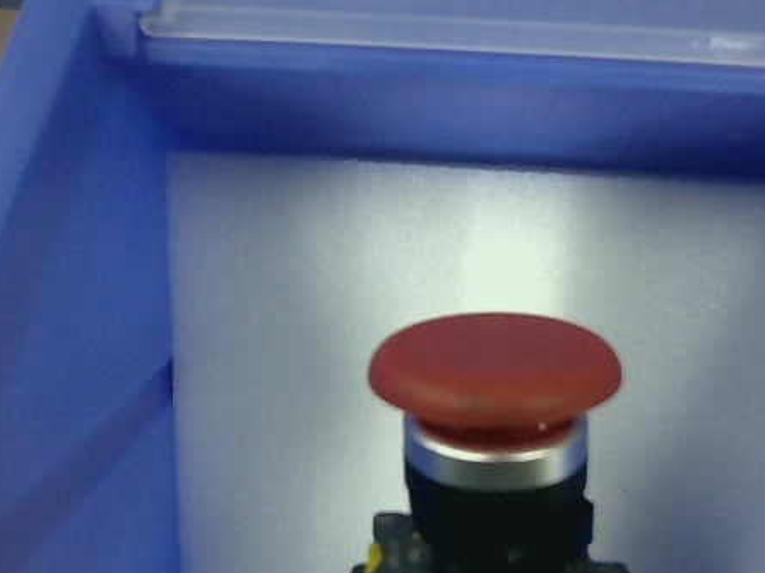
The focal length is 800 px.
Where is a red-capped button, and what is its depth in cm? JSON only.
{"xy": [485, 377], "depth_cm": 12.9}
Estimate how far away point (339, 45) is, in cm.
15.0
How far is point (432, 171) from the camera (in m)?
0.193
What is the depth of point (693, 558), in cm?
21.7
